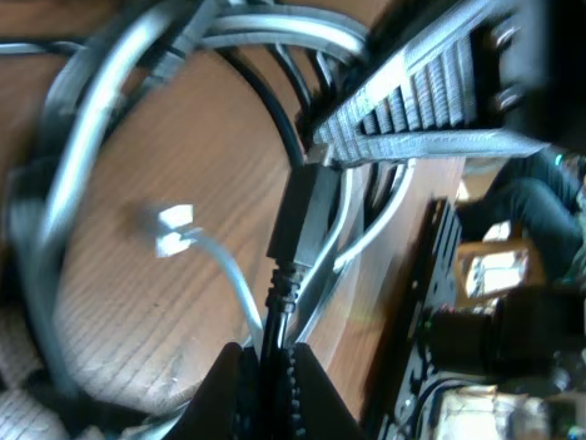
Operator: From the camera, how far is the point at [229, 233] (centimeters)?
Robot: Roughly 27.5 cm.
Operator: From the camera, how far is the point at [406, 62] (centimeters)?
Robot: Roughly 12.2 cm.
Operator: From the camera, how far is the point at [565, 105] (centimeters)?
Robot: Roughly 12.8 cm.
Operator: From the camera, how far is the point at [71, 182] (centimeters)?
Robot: Roughly 19.2 cm.
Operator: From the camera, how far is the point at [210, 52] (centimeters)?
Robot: Roughly 28.0 cm.
